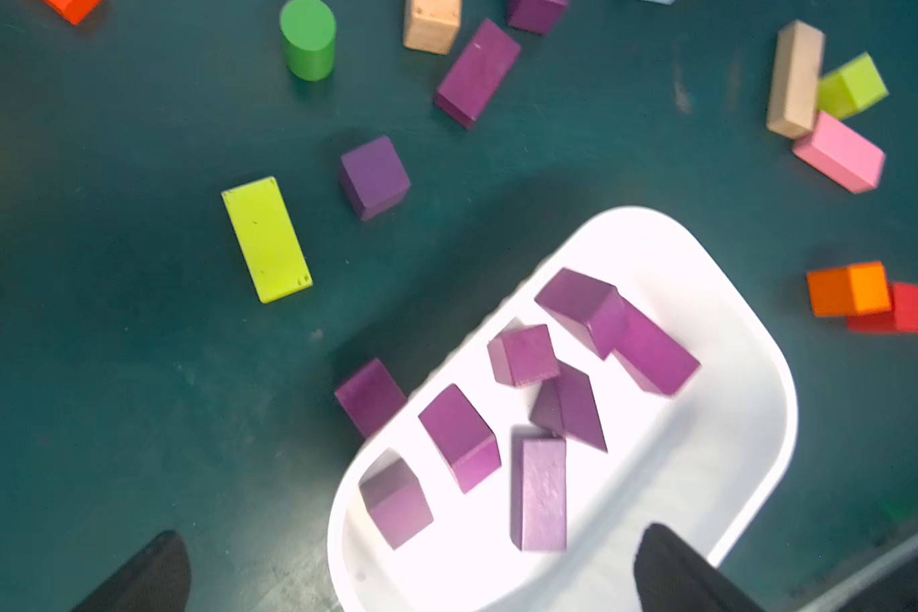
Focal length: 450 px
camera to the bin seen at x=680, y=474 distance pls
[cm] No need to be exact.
27 cm

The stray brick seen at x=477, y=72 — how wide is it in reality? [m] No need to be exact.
0.03 m

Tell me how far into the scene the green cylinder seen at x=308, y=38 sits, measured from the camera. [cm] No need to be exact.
24 cm

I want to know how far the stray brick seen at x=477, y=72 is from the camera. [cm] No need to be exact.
28 cm

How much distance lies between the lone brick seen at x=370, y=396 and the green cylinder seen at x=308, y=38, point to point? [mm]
183 mm

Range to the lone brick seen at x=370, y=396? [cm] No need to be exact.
24 cm

